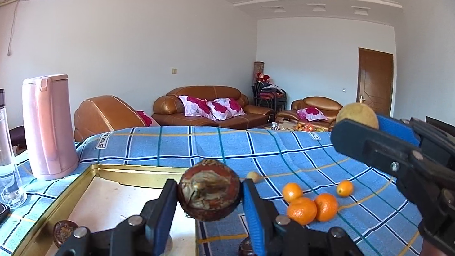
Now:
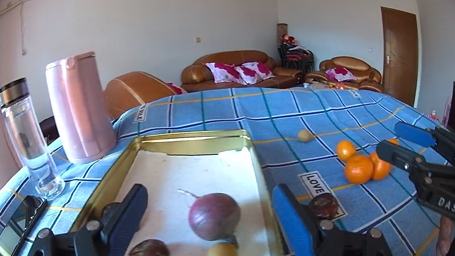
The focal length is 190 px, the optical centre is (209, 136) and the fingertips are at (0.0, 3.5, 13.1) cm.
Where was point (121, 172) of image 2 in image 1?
[76, 194]
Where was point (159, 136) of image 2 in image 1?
[113, 166]
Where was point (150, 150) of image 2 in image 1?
[105, 178]
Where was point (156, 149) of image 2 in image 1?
[110, 177]
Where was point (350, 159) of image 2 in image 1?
[293, 202]
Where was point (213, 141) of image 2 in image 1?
[162, 176]
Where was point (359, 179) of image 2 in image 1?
[302, 220]
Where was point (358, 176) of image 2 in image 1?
[299, 218]
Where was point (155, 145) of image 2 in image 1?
[110, 174]
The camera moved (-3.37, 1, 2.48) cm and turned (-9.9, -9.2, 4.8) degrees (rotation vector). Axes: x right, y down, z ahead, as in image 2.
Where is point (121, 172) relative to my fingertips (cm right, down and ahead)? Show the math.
Same point in image 1: (76, 194)
Lens distortion: too large to triangulate
Depth ≈ 26.0 cm
Right of the camera ≈ -13.2 cm
Down from the camera ≈ 5.4 cm
Offset = (right, down, depth) - fingertips = (-13.2, 5.4, 26.0) - (0.0, 3.5, 13.1) = (-13.2, 1.9, 12.9) cm
Would closing now pinch that exact spot? no
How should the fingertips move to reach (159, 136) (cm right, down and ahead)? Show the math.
Same point in image 1: (113, 166)
Lens distortion: too large to triangulate
Depth ≈ 31.9 cm
Right of the camera ≈ -8.6 cm
Down from the camera ≈ 0.1 cm
Offset = (right, down, depth) - fingertips = (-8.6, 0.1, 31.9) - (0.0, 3.5, 13.1) = (-8.6, -3.4, 18.8) cm
Would closing now pinch that exact spot? no
